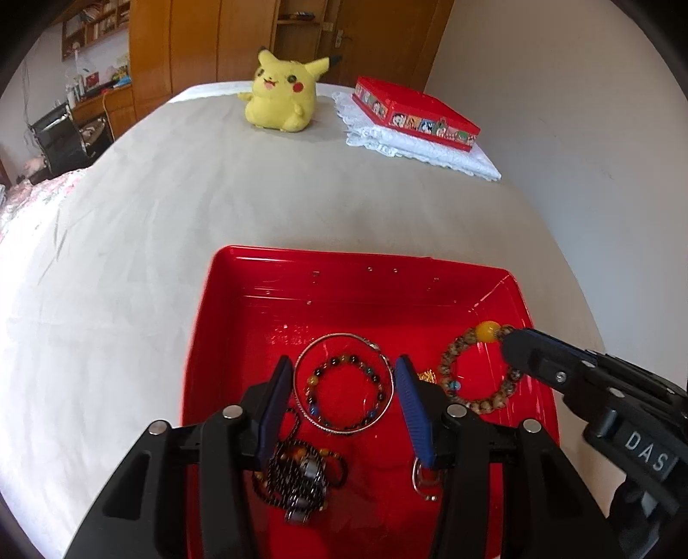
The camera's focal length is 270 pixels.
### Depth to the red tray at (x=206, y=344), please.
145 mm or so.

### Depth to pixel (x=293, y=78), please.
314 mm or so.

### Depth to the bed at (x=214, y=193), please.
287 mm or so.

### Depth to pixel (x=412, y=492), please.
156 mm or so.

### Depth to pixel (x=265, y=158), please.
348 mm or so.

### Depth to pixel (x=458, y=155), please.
444 mm or so.

